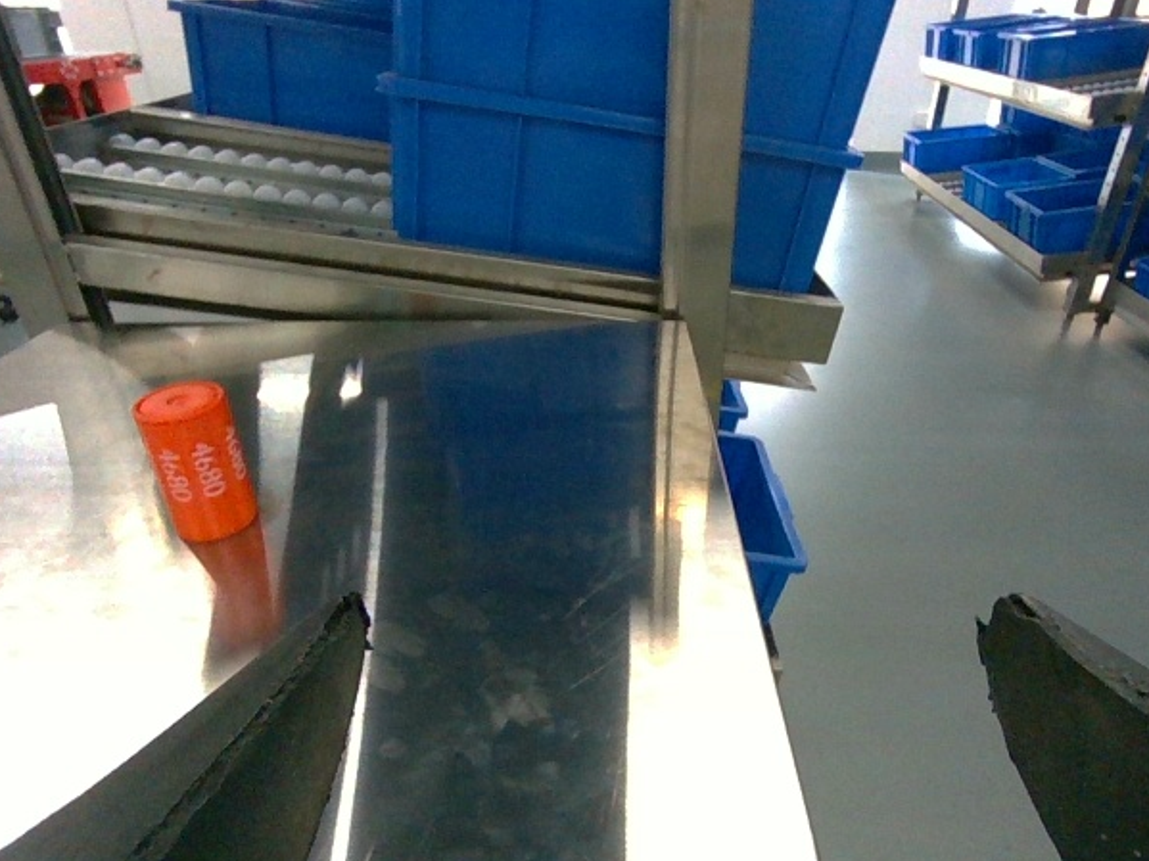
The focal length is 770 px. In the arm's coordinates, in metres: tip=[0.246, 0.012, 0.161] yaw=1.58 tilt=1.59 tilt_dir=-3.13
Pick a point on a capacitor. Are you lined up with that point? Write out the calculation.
Capacitor: at (198, 463)
Where the gripper would land, going straight down: below the picture
Offset right in the picture: about -0.236 m
Offset up in the picture: about 0.281 m
Picture right, in the arm's axes = (cos(yaw), sin(yaw)) = (cos(1.58), sin(1.58)) = (-0.009, 1.000)
Picture up, in the arm's axes = (-sin(yaw), cos(yaw)) = (-1.000, -0.009)
Move = offset right * picture right + offset up * picture up = -0.236 * (-0.009, 1.000) + 0.281 * (-1.000, -0.009) = (-0.279, -0.239) m
New position = tip + move = (0.246, 0.012) + (-0.279, -0.239) = (-0.033, -0.227) m
Length of the move = sqrt((-0.279)^2 + (-0.239)^2) = 0.367 m
Lined up (within 0.02 m)? 0.367 >= 0.02, so no
